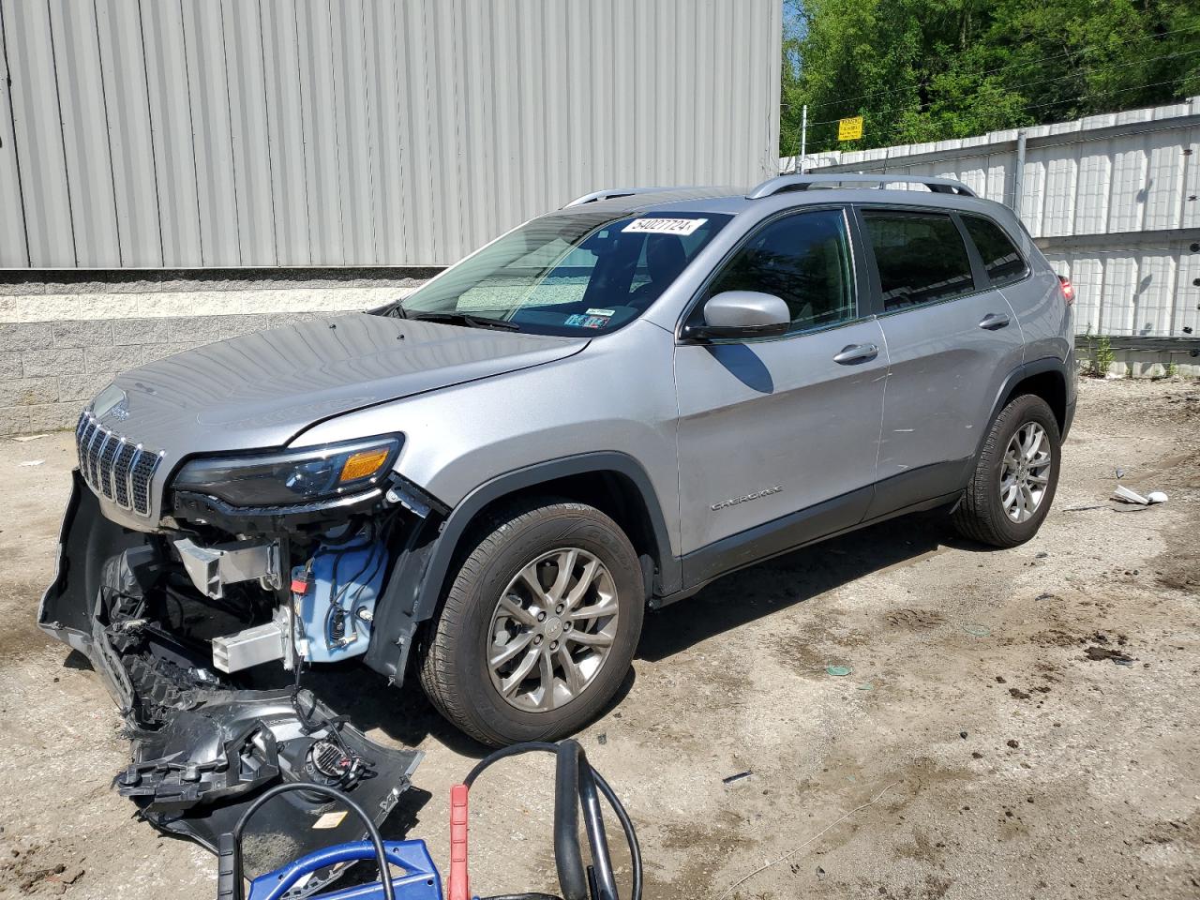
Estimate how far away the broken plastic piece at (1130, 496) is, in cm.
647.7
